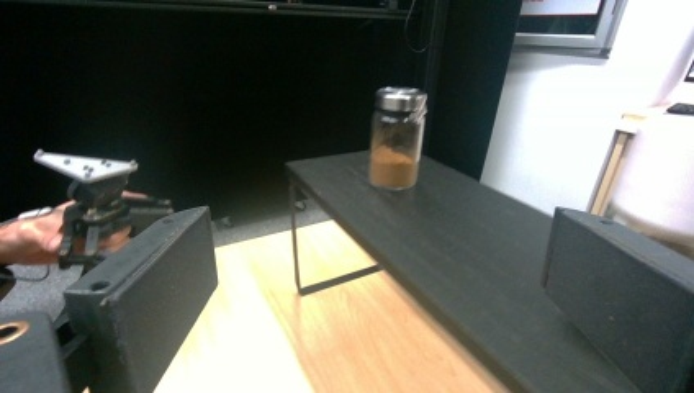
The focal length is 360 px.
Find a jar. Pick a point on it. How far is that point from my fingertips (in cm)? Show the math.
Where the fingertips would meet: pixel (374, 223), depth ≈ 11.2 cm
Jar: pixel (401, 102), depth ≈ 36.0 cm
Forward = object depth - fingertip depth = 36.0 - 11.2 = 24.8 cm
Right of the fingertips ≈ 4.8 cm
Down from the fingertips ≈ -10.5 cm
Distance = sqrt(forward^2 + right^2 + down^2) = sqrt(24.8^2 + 4.8^2 + (-10.5)^2) = 27.4 cm
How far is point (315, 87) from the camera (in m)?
1.11
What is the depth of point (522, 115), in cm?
171.2
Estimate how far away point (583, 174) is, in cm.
150.5
